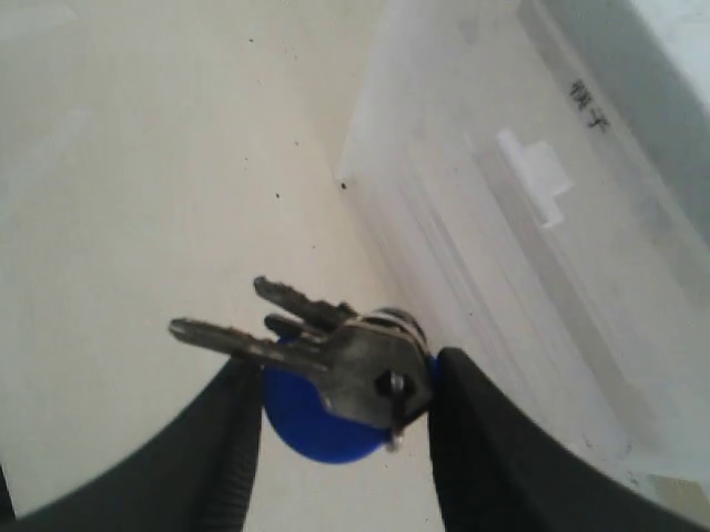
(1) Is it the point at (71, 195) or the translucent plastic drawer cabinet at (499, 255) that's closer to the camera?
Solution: The translucent plastic drawer cabinet at (499, 255).
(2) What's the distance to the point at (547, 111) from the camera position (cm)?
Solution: 13.2 centimetres.
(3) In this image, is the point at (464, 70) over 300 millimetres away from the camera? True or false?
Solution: False.
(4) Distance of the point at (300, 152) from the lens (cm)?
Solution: 33.6 centimetres.
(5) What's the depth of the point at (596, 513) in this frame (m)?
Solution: 0.064 metres.
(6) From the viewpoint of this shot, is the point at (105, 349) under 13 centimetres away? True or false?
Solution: False.
